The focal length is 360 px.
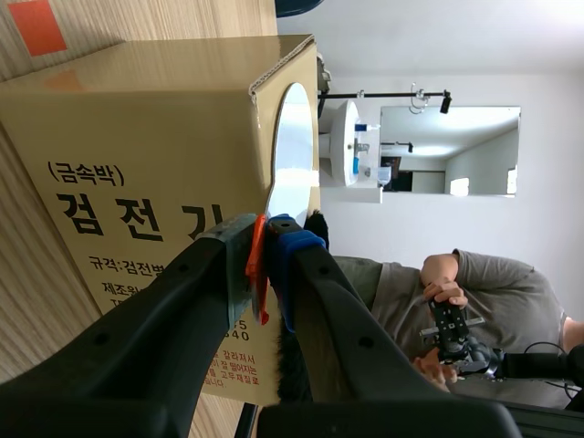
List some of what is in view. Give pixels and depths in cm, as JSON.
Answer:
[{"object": "box", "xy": [137, 137], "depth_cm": 11.8}, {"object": "grey shirt", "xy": [484, 310], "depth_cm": 87.6}, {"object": "disc", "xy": [289, 155], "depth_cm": 14.0}]

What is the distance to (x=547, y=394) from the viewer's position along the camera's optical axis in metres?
0.785

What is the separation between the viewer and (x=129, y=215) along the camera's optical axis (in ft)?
0.458

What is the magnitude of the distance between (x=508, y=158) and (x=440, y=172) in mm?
428

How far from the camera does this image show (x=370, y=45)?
77.00 inches

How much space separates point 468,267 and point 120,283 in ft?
3.007

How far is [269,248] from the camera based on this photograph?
10.5 cm

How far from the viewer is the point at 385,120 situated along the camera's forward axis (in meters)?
2.517

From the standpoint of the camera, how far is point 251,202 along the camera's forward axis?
0.401 feet

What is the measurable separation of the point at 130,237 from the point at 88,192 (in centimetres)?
2.4

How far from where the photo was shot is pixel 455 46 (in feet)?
6.227

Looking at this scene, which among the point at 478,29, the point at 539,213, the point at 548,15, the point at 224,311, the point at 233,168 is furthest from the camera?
the point at 539,213

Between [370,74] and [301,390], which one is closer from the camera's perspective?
[301,390]

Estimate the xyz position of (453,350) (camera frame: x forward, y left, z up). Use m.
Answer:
(0.649, -0.287, -0.246)

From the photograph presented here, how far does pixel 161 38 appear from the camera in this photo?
23.0cm

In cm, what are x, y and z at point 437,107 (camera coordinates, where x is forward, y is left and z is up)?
(235.6, -93.0, 72.9)

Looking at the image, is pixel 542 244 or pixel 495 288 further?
pixel 542 244

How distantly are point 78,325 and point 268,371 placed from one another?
9.7cm
